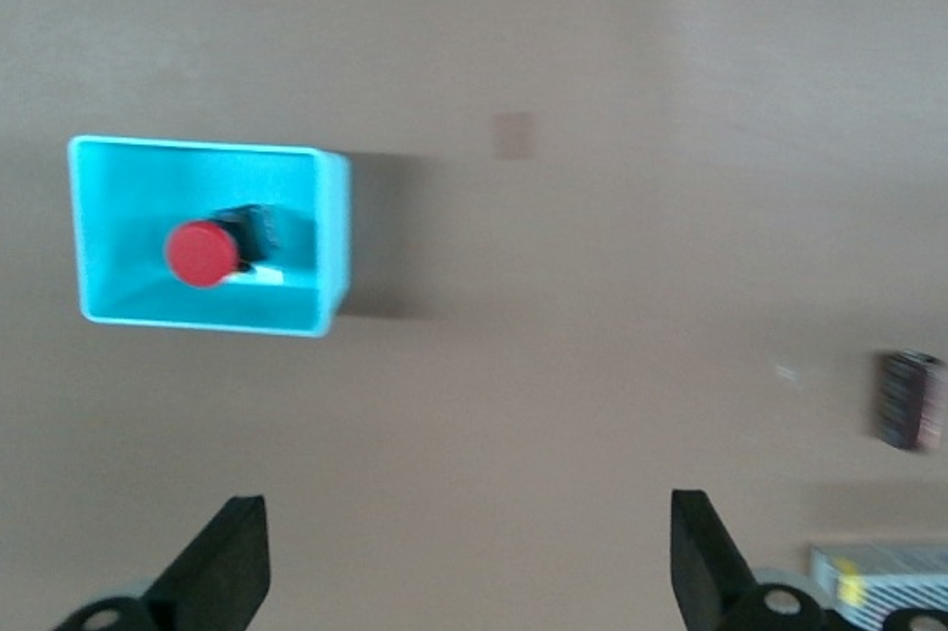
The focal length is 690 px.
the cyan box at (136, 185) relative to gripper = Left: 9.1 in / up: 3.1 in / forward: 10.9 in
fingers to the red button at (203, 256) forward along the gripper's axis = 8.7 in
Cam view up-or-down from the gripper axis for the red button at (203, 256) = Up
